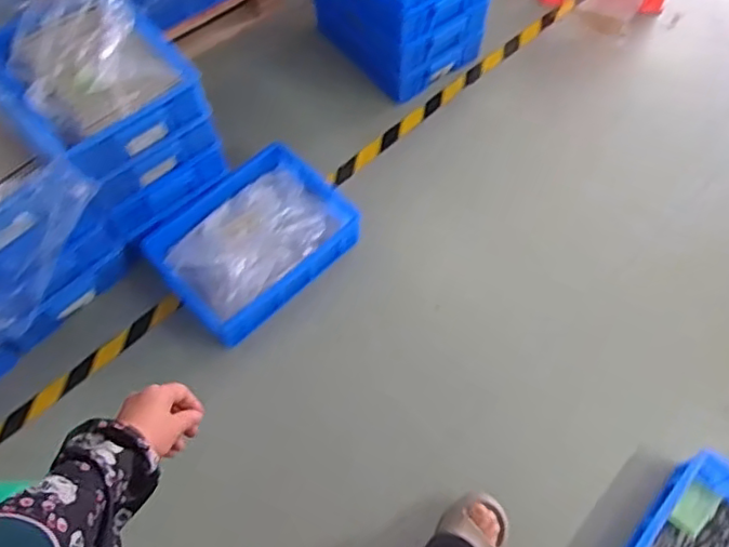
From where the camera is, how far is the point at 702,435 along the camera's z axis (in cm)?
126.6

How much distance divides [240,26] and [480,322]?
1.018m

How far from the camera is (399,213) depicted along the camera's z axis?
1.493 meters

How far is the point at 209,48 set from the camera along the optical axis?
5.267 feet

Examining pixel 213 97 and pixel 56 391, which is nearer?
pixel 56 391

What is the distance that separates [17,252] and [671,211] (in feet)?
4.568

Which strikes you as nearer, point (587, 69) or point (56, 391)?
point (56, 391)

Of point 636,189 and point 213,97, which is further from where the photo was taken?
point 213,97

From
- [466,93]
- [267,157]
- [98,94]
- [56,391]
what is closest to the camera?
[98,94]

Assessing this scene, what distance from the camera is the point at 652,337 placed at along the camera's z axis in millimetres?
1334

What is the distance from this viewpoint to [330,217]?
1.433m

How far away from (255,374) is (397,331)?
32.2cm

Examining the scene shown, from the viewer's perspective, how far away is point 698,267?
4.663ft

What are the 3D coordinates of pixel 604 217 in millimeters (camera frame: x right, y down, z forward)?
(552, -132, 1479)

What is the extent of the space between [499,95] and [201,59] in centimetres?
78.8

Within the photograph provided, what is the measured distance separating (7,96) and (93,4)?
0.265 metres

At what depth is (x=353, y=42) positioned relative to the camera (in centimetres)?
165.4

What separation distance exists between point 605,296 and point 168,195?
3.170ft

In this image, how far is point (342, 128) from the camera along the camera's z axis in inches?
74.56

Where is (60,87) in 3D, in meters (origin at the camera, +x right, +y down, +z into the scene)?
(-0.601, -0.368, 1.201)

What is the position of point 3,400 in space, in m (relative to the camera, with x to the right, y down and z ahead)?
(-0.741, 0.259, 1.301)

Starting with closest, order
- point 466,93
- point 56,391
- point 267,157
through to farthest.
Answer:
point 56,391 → point 267,157 → point 466,93

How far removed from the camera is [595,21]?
5.679 feet
